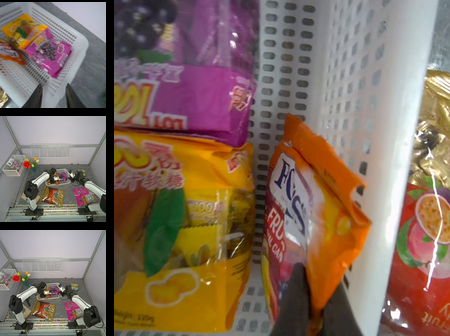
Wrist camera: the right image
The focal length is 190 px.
the mid-sized yellow candy bag located at 140,218 offset left or right: 10.9 centimeters left
the mid-sized yellow candy bag located at 140,218 z distance from camera: 12.1 centimeters
the mid-sized yellow candy bag located at 140,218 vertical misalignment, end effector frame: 0.5 centimeters up
